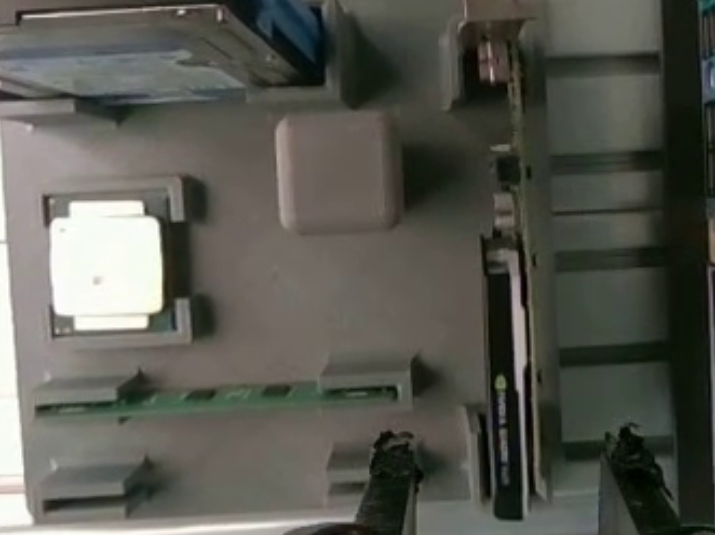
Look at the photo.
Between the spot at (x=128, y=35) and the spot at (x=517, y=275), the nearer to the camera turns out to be the spot at (x=128, y=35).
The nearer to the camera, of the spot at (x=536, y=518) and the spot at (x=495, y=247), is the spot at (x=495, y=247).
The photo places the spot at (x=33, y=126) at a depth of 351 mm.
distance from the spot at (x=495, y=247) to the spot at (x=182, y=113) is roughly 146 mm
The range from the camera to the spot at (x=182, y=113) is 346 mm.
